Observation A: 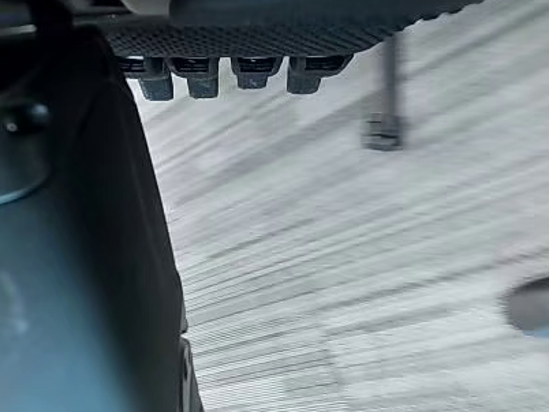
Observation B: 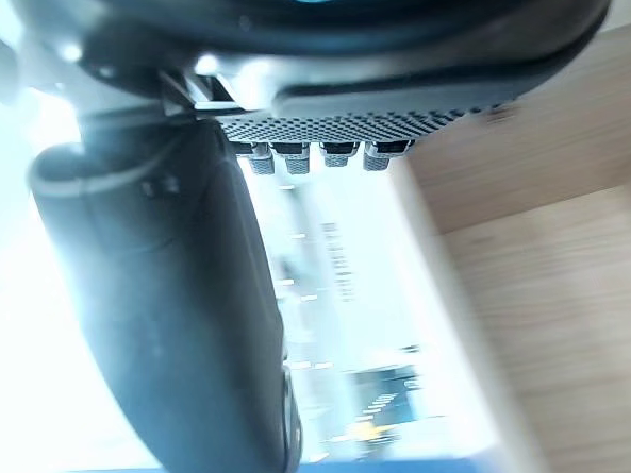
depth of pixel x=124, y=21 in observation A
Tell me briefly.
The depth of pixel x=124, y=21 in observation A is 0.058 meters.
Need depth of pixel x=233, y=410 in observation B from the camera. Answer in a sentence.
Pixel x=233, y=410 in observation B is at a depth of 0.069 meters.
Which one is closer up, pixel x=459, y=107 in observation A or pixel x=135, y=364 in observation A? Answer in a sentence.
Of the two, pixel x=459, y=107 in observation A and pixel x=135, y=364 in observation A, the one nearest the camera is pixel x=135, y=364 in observation A.
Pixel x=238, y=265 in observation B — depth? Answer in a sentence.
Relative to the camera, pixel x=238, y=265 in observation B sits at a depth of 0.064 meters.
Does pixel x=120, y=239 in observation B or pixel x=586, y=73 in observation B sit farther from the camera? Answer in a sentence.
When pixel x=120, y=239 in observation B and pixel x=586, y=73 in observation B are compared by camera distance, the farther is pixel x=586, y=73 in observation B.
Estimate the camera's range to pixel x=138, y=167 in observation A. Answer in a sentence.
The depth at pixel x=138, y=167 in observation A is 0.063 meters.
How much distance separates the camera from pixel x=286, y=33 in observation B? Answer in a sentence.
The estimated depth of pixel x=286, y=33 in observation B from the camera is 0.046 meters.
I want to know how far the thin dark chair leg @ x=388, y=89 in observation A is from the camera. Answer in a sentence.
The distance from the camera to the thin dark chair leg @ x=388, y=89 in observation A comes out to 0.644 meters.
